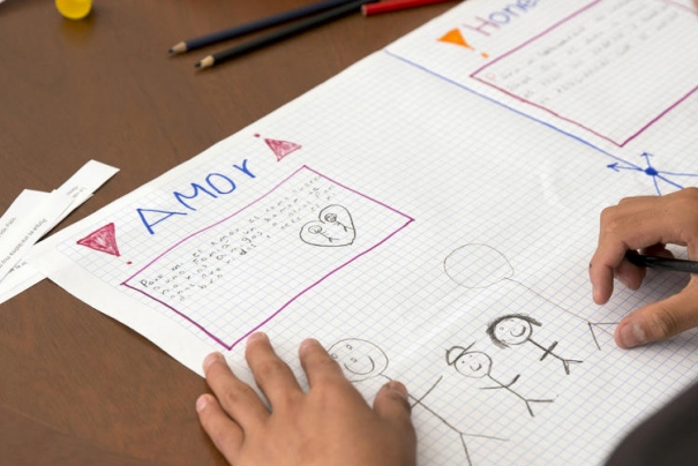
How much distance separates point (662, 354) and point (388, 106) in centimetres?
35

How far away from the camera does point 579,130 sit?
0.93 metres

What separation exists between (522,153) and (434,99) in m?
0.11

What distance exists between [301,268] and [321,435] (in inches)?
6.7

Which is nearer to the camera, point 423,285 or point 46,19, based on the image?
point 423,285

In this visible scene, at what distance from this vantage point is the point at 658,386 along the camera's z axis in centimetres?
69

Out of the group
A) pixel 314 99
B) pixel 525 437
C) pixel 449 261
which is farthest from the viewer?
pixel 314 99

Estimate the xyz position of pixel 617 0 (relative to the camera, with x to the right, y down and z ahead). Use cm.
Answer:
(28, -24, 109)

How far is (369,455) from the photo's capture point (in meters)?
0.62

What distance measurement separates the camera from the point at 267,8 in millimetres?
1066

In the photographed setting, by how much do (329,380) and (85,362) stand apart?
0.55ft

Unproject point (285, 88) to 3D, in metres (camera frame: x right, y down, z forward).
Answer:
(-0.06, -0.13, 0.96)

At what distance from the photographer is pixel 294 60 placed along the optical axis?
1001 mm

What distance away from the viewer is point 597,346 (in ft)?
2.37

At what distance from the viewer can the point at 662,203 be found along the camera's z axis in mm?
784

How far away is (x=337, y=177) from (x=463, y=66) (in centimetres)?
21

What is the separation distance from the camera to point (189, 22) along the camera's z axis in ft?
3.44

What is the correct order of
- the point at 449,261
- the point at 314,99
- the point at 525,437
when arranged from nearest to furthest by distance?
the point at 525,437, the point at 449,261, the point at 314,99

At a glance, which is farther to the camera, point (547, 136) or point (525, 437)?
point (547, 136)

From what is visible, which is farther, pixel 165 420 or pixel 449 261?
pixel 449 261

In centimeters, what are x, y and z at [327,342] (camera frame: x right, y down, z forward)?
(-1, 7, 72)

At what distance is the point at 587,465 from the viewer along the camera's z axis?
2.09 feet

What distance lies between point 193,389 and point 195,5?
1.68 feet
